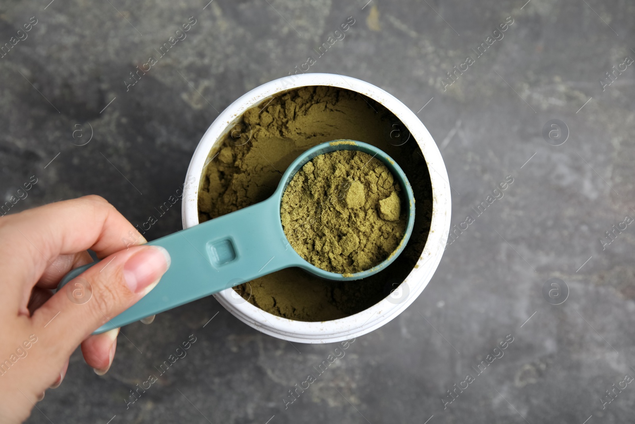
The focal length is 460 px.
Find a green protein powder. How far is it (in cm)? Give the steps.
Pixel: (343, 212)
Endpoints: (308, 163), (379, 263)
Size in the image = √((379 − 308)² + (263 − 163)²) = 123 px
Real size ≈ 5.0 cm
Depth = focal length × real size / size in the image = 460 × 5.0 / 123 = 18.7 cm
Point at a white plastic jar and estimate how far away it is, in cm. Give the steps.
Pixel: (411, 279)
Endpoints: (274, 81), (376, 327)
Size in the image = √((376 − 274)² + (327 − 81)²) = 266 px
Real size ≈ 11.1 cm
Depth = focal length × real size / size in the image = 460 × 11.1 / 266 = 19.2 cm
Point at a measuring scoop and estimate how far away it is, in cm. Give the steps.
Pixel: (243, 246)
Endpoints: (96, 330), (406, 178)
Size in the image = √((406 − 96)² + (330 − 178)²) = 345 px
Real size ≈ 13.1 cm
Depth = focal length × real size / size in the image = 460 × 13.1 / 345 = 17.5 cm
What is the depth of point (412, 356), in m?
0.275
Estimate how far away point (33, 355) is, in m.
0.160
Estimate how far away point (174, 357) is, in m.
0.271
